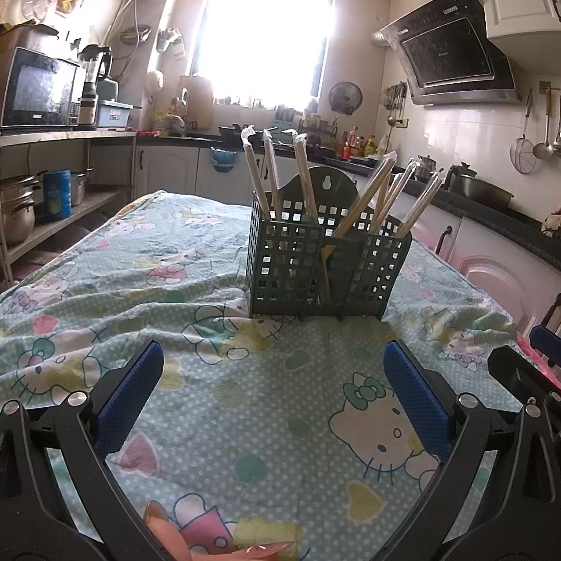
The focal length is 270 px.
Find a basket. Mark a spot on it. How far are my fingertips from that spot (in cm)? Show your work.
Where the fingertips would meet: pixel (271, 340), depth ≈ 13.1 cm
Basket: pixel (363, 265), depth ≈ 28.8 cm
Forward = object depth - fingertip depth = 28.8 - 13.1 = 15.7 cm
Right of the fingertips ≈ 10.2 cm
Down from the fingertips ≈ -3.9 cm
Straight-line distance = √(forward² + right² + down²) = √(15.7² + 10.2² + (-3.9)²) = 19.1 cm
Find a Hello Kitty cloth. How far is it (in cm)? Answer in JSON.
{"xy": [273, 428], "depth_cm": 16.8}
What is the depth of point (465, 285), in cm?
47.3
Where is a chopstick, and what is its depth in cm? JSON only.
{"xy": [249, 152], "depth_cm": 19.5}
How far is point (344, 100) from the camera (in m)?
1.917
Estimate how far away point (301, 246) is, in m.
0.264
